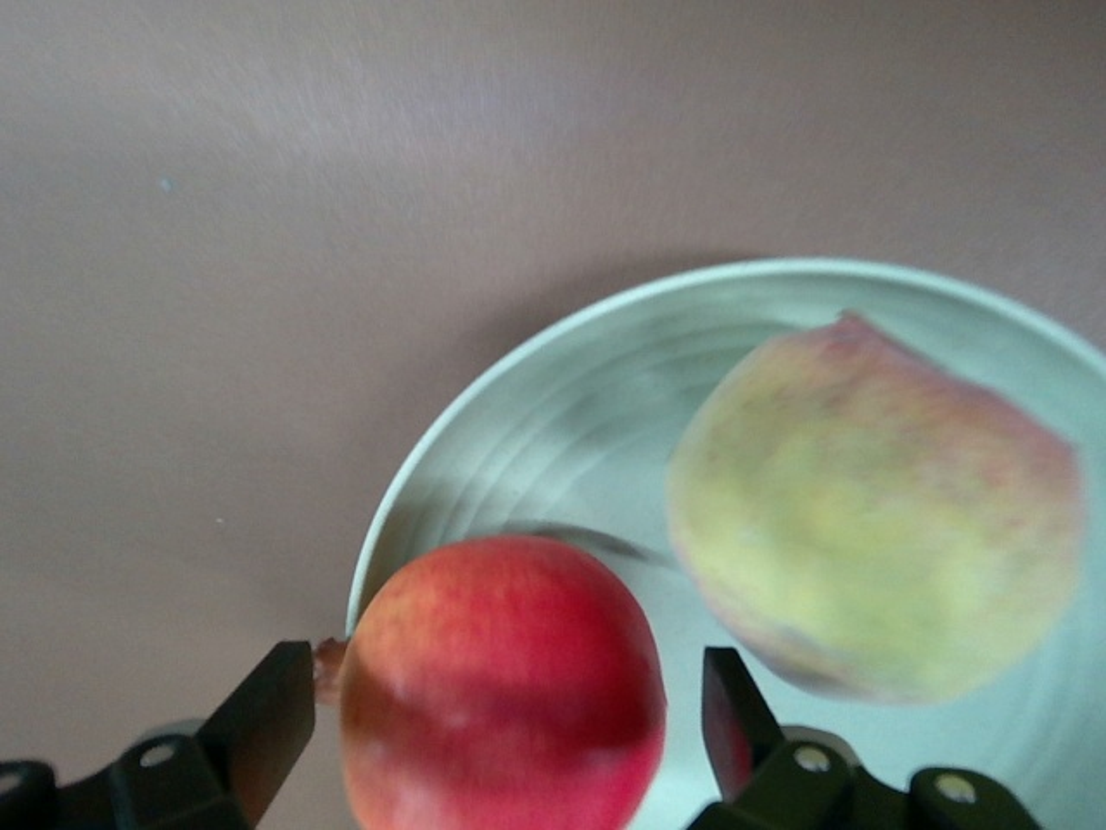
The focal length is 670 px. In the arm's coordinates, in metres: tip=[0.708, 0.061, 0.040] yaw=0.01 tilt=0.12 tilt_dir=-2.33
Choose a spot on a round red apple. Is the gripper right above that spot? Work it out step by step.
Round red apple: pixel (500, 683)
Spot straight below the gripper: (513, 661)
Error right in the picture ≈ 0.001 m
Error up in the picture ≈ 0.012 m, after correcting for the viewing angle (in raw pixels, the point is below the landing spot)
Picture right, in the arm's axes = (cos(yaw), sin(yaw)) = (cos(0.01), sin(0.01)) = (1.000, 0.010)
Picture up, in the arm's axes = (-sin(yaw), cos(yaw)) = (-0.010, 1.000)
Move = error right * picture right + error up * picture up = 0.001 * (1.000, 0.010) + 0.012 * (-0.010, 1.000) = (0.001, 0.012) m
Goal = tip + move = (0.708, 0.061) + (0.001, 0.012) = (0.709, 0.073) m
Distance to move = sqrt(0.001^2 + 0.012^2) = 0.012 m
Lined up (within 0.02 m)? 0.012 < 0.02, so yes
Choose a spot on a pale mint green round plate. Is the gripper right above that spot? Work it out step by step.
Pale mint green round plate: pixel (571, 434)
Spot straight below the gripper: (513, 661)
Error right in the picture ≈ 0.013 m
Error up in the picture ≈ 0.051 m
Picture right, in the arm's axes = (cos(yaw), sin(yaw)) = (cos(0.01), sin(0.01)) = (1.000, 0.010)
Picture up, in the arm's axes = (-sin(yaw), cos(yaw)) = (-0.010, 1.000)
Move = error right * picture right + error up * picture up = 0.013 * (1.000, 0.010) + 0.051 * (-0.010, 1.000) = (0.012, 0.051) m
Goal = tip + move = (0.708, 0.061) + (0.012, 0.051) = (0.720, 0.112) m
Distance to move = sqrt(0.012^2 + 0.051^2) = 0.052 m
Lined up (within 0.02 m)? 0.052 >= 0.02, so no
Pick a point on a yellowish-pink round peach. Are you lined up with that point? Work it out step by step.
Yellowish-pink round peach: pixel (871, 519)
Spot straight below the gripper: (513, 661)
Error right in the picture ≈ 0.067 m
Error up in the picture ≈ 0.052 m
Picture right, in the arm's axes = (cos(yaw), sin(yaw)) = (cos(0.01), sin(0.01)) = (1.000, 0.010)
Picture up, in the arm's axes = (-sin(yaw), cos(yaw)) = (-0.010, 1.000)
Move = error right * picture right + error up * picture up = 0.067 * (1.000, 0.010) + 0.052 * (-0.010, 1.000) = (0.066, 0.053) m
Goal = tip + move = (0.708, 0.061) + (0.066, 0.053) = (0.774, 0.114) m
Distance to move = sqrt(0.066^2 + 0.053^2) = 0.085 m
Lined up (within 0.02 m)? 0.085 >= 0.02, so no
